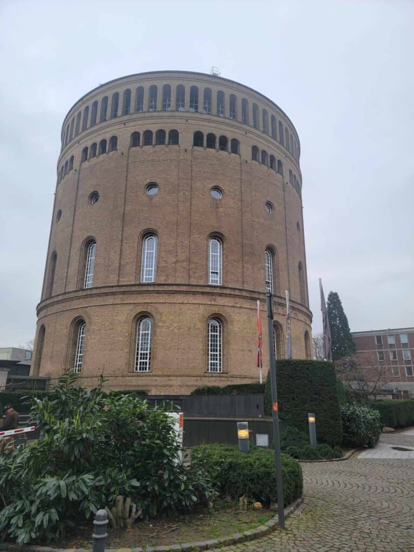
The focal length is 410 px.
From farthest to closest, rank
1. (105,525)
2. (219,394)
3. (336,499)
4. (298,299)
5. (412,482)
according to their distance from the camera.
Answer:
(298,299) → (219,394) → (412,482) → (336,499) → (105,525)

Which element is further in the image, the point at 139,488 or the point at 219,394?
the point at 219,394

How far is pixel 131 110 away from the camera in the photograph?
29453 mm

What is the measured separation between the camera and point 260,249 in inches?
1112

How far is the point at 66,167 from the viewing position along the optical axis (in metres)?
32.4

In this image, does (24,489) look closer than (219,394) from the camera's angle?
Yes

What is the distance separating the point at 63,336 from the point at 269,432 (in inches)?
664

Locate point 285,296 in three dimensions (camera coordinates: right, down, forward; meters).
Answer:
(5.63, 1.49, 29.25)

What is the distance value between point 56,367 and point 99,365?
3911 mm

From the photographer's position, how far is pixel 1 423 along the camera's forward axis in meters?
13.6

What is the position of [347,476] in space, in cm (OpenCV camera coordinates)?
(370, 528, 1070)

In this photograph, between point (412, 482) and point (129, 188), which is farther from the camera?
point (129, 188)

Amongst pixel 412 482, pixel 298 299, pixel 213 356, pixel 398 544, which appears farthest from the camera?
pixel 298 299

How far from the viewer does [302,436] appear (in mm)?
14570

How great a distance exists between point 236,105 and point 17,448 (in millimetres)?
28971

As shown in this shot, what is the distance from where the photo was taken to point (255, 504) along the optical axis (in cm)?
727

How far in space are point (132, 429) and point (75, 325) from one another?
2127 cm

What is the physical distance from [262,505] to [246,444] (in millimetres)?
1883

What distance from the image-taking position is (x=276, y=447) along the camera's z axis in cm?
685

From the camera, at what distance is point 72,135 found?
106 ft

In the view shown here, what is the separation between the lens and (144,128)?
28.6 metres

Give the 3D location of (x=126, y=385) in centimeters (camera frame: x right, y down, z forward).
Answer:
(-467, 636, 2361)

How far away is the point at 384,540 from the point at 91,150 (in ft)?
97.9
